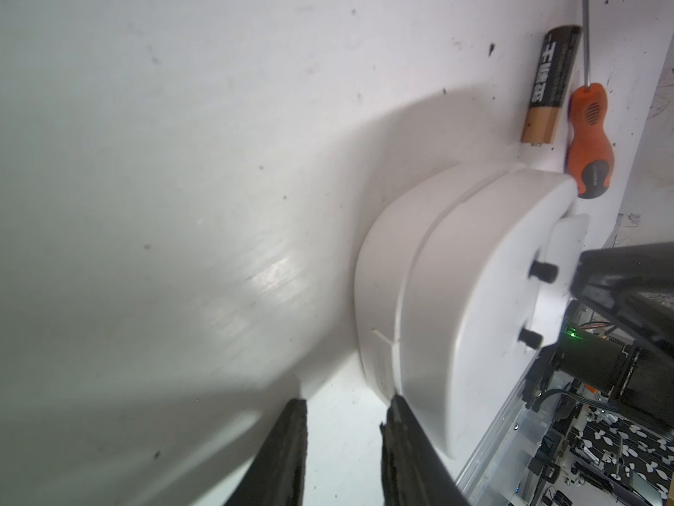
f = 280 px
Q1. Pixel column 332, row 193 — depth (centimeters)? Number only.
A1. 8

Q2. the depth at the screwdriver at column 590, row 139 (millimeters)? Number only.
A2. 185

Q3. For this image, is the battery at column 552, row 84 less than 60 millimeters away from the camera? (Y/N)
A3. N

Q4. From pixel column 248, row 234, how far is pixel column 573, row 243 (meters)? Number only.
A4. 0.12

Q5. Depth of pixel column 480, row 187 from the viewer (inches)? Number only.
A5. 3

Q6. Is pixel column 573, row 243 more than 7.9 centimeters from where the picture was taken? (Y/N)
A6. Y

